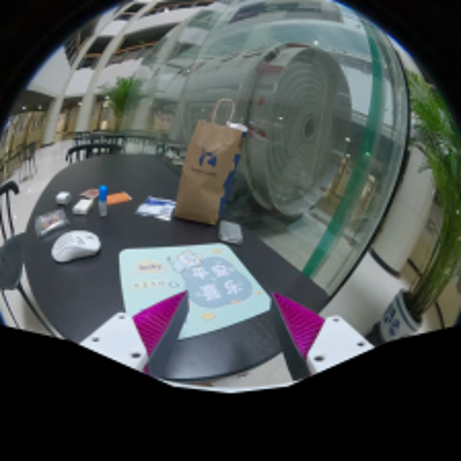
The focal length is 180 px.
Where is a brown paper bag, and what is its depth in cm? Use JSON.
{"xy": [208, 171], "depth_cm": 45.3}
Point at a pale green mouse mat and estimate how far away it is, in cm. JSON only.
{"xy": [192, 282], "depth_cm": 32.1}
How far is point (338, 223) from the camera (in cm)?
40.5
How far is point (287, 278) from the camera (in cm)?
41.3
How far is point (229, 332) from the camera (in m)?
0.251
